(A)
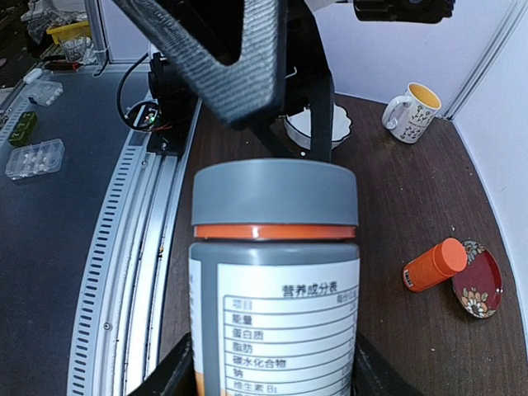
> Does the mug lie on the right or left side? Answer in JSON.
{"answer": "right"}
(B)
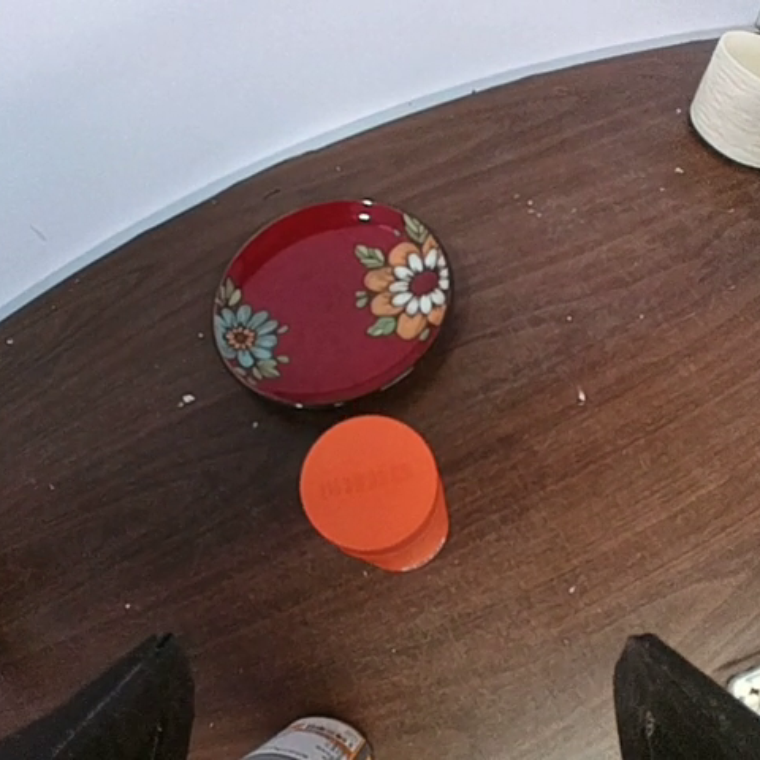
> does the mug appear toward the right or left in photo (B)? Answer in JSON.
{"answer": "right"}
